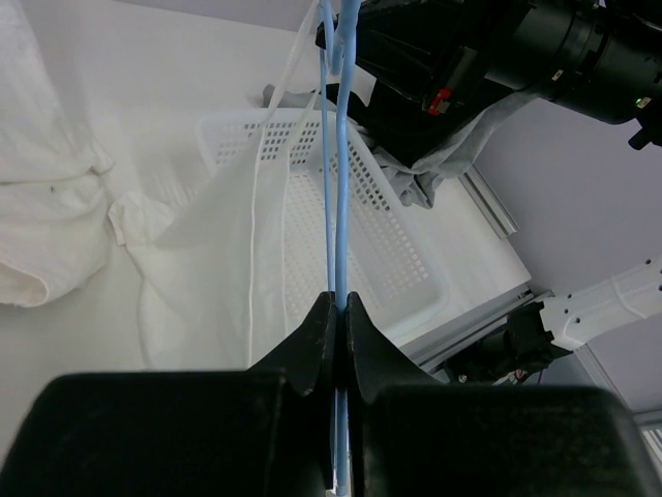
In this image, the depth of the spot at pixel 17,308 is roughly 15.6 in.
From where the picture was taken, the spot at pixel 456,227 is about 32.8 in away.
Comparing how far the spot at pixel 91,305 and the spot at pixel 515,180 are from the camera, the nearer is the spot at pixel 91,305.
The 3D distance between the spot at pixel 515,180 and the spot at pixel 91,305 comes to 32.9 in.
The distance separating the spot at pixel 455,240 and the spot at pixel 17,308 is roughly 27.4 in.
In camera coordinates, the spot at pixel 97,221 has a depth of 17.3 in.
